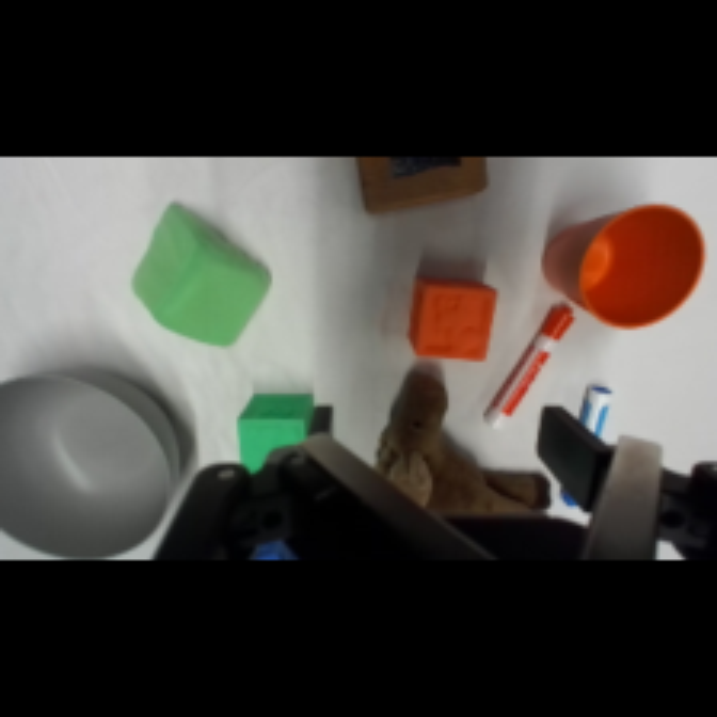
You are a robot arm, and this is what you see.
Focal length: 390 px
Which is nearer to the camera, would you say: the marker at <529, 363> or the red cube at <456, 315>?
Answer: red cube
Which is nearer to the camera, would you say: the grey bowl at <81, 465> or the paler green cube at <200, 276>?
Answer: paler green cube
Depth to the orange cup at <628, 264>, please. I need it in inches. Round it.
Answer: 12
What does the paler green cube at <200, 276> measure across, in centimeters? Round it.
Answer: 9
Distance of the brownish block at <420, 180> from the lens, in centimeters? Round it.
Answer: 28
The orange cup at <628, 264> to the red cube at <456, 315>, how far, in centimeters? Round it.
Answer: 15
